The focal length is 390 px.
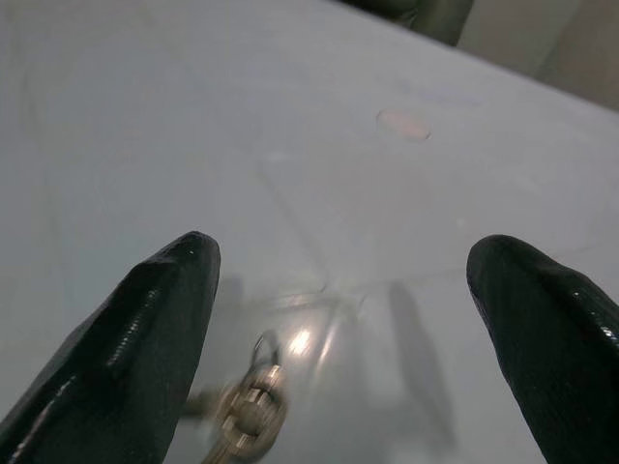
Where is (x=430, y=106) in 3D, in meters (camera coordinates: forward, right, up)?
(0.416, 0.128, 0.128)

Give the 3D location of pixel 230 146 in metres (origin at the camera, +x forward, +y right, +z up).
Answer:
(0.263, -0.052, 0.055)

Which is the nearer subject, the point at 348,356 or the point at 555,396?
the point at 555,396

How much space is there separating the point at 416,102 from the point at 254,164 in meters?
0.237

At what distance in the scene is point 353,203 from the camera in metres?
0.250

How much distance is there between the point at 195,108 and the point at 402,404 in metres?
0.238

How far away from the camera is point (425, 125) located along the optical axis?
37.6cm

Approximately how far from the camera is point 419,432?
0.149m

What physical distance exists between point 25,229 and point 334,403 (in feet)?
0.501

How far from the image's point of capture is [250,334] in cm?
16.2

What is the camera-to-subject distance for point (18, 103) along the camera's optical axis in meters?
0.243

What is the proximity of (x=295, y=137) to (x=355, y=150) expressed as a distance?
1.85 inches

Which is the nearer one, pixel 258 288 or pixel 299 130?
pixel 258 288

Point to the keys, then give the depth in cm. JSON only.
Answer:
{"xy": [248, 411], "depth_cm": 13.9}

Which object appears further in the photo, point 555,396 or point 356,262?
point 356,262

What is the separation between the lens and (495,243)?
9.4 cm

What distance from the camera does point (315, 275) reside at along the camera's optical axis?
19.7 centimetres

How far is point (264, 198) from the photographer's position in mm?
231
